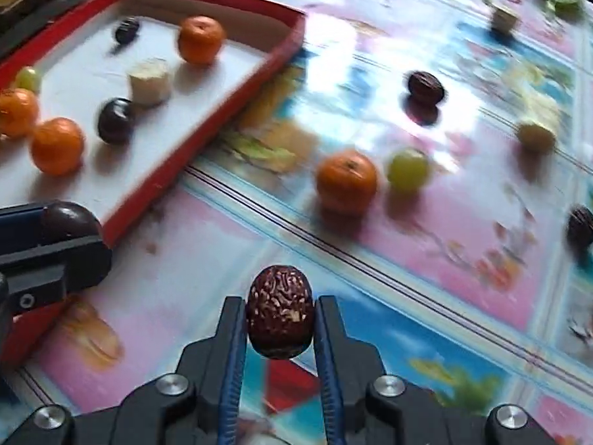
Query: After rotating the image 180 degrees, would the wrinkled red date be shown higher than the orange at (x=344, y=181)?
Result: Yes
Query: If the robot must leave behind whichever item appears nearer the top of the photo, which of the green grape at (x=409, y=167) or the wrinkled red date does it take?
Result: The wrinkled red date
Query: Under the convention that brightness falls off with distance from the lens in a depth image, which object shows up more brightly, the wrinkled red date or the orange at (x=344, y=181)?
Result: The wrinkled red date
Query: In a mirrored copy of this image, which would be further right, the green grape at (x=409, y=167) or the wrinkled red date?
Result: The wrinkled red date
